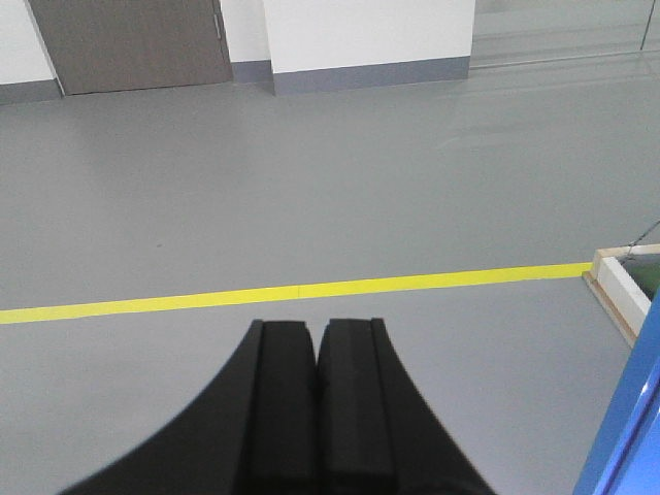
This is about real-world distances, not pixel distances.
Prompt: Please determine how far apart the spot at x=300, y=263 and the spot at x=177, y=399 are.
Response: 0.53m

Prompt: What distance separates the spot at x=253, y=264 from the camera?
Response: 1.57m

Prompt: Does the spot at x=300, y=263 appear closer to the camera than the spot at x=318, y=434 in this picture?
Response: nope

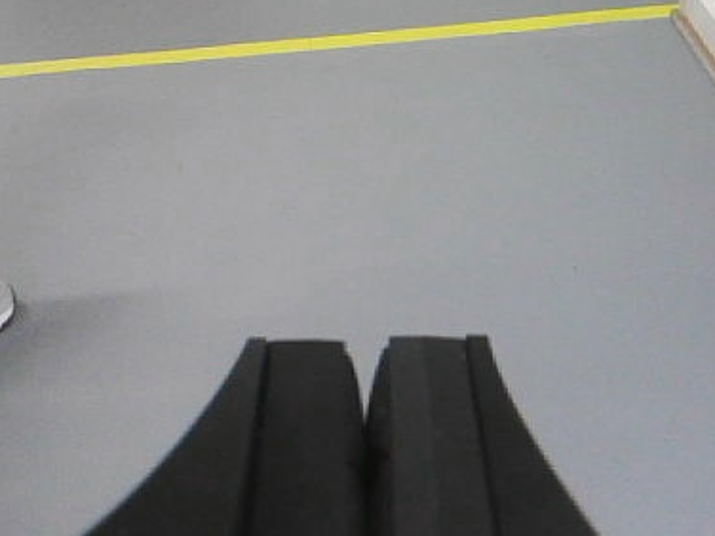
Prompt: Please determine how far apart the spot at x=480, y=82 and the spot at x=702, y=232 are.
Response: 0.57m

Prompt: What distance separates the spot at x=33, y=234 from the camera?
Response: 1.62m

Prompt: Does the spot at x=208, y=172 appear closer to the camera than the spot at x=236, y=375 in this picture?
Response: nope

